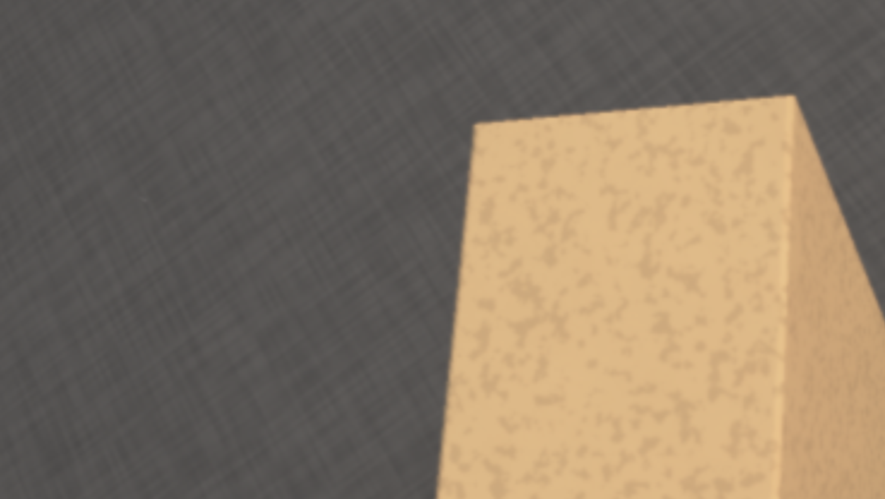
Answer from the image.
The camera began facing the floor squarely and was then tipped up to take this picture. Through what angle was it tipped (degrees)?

33

